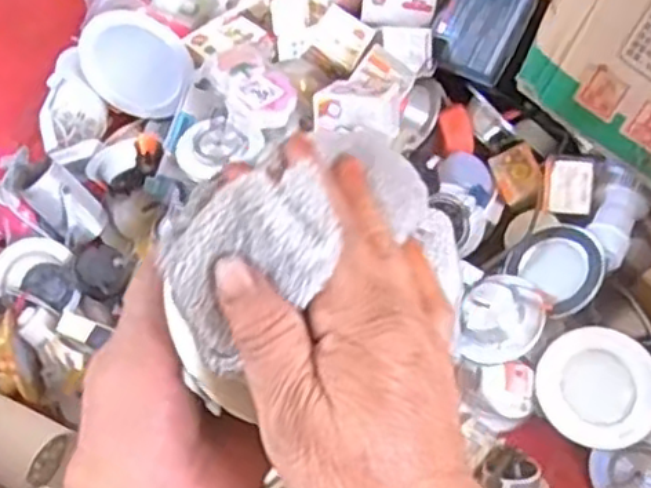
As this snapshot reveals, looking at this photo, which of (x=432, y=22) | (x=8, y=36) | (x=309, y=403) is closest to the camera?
(x=309, y=403)

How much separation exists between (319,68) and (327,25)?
4.6cm

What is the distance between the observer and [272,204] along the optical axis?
26.0cm

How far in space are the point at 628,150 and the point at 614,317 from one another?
0.530ft

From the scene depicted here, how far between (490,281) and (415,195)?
0.497 meters

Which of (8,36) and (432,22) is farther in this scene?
(8,36)

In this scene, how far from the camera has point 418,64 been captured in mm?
940

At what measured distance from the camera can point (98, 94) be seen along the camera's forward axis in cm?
102.8

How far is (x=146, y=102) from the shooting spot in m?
1.030

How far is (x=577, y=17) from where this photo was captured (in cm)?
80.5

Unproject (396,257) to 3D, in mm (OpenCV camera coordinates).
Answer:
(26, 5, 313)

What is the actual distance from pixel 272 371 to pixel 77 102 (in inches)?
33.46

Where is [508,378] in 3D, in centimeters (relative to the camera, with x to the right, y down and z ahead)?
(17.2, 12.7, 81.0)

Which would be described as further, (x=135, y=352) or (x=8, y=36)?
(x=8, y=36)

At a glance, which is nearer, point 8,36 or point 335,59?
point 335,59

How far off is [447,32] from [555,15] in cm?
15.3

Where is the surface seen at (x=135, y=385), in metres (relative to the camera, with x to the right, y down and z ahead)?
(-0.067, 0.050, 0.300)

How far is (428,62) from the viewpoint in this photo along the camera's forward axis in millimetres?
949

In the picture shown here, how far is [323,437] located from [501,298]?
0.590 m

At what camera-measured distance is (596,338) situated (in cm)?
82.3

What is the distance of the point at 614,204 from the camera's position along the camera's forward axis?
0.879 meters

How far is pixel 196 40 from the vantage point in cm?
99.8

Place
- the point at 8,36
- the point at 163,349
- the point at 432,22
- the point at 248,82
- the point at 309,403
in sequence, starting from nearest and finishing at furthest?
the point at 309,403 → the point at 163,349 → the point at 248,82 → the point at 432,22 → the point at 8,36
